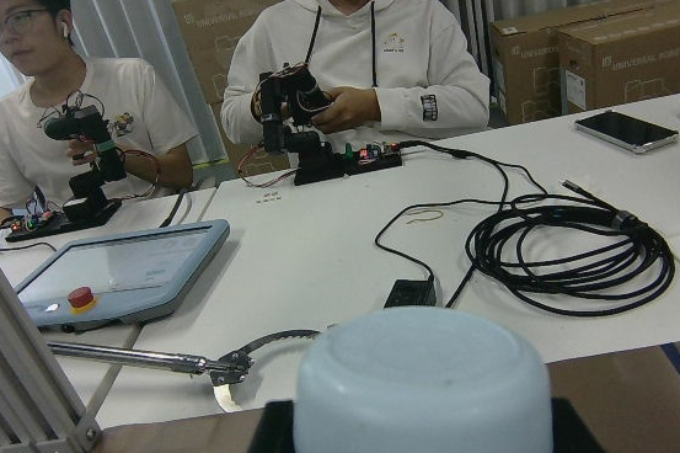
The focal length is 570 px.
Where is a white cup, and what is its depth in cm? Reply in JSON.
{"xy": [424, 408], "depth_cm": 10.7}
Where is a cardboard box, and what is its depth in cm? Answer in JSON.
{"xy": [525, 63], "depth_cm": 279.5}
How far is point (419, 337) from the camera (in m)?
0.135
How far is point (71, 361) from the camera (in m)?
0.683
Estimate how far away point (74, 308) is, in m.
0.725
